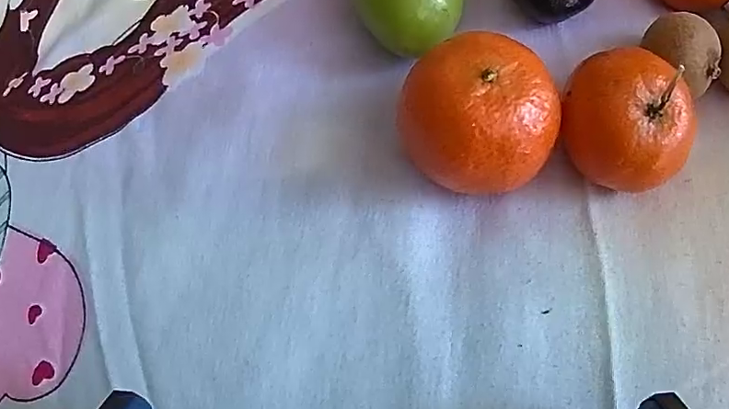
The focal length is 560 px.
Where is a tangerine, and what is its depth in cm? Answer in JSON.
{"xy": [477, 103], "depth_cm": 15.0}
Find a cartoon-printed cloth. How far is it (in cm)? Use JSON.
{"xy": [83, 145], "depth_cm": 20.7}
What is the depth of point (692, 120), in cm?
15.4
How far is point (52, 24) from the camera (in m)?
0.237
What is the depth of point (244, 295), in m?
0.176
